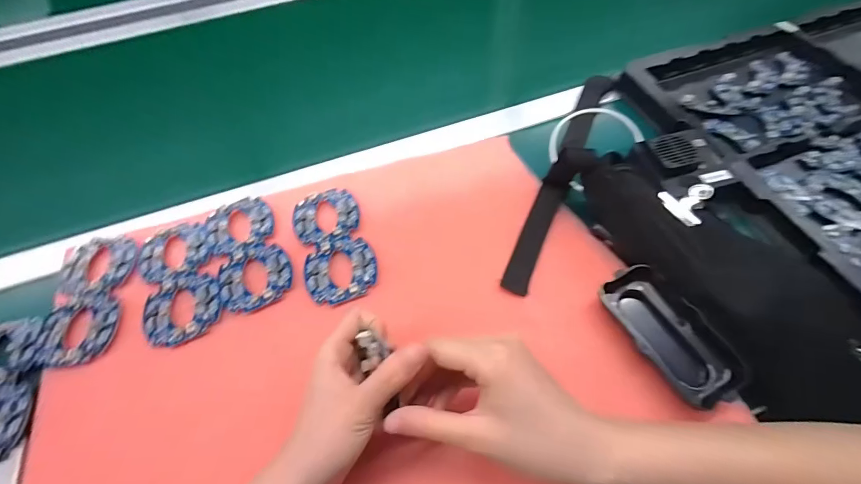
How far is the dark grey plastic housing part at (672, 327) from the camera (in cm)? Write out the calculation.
Endpoints: (615, 274), (731, 400)
True size ~ 13.5 cm
Apparent size = sqrt((731 - 615)**2 + (400 - 274)**2) = 171 px
Focal length ~ 400 px
Depth = focal length * true size / apparent size = 400 * 13.5 / 171 = 31.6 cm
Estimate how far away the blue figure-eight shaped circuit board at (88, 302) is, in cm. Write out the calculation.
Endpoints: (105, 238), (68, 366)
True size ~ 12.3 cm
Apparent size = sqrt((105 - 68)**2 + (366 - 238)**2) = 133 px
Depth = focal length * true size / apparent size = 400 * 12.3 / 133 = 37.0 cm
